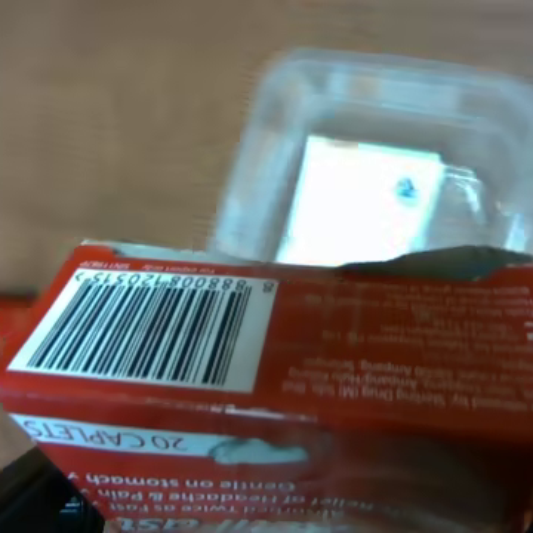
Which of the two, the box seen at (249, 397) or the container seen at (443, 120), is closer to the fingers of the gripper?
Answer: The box.
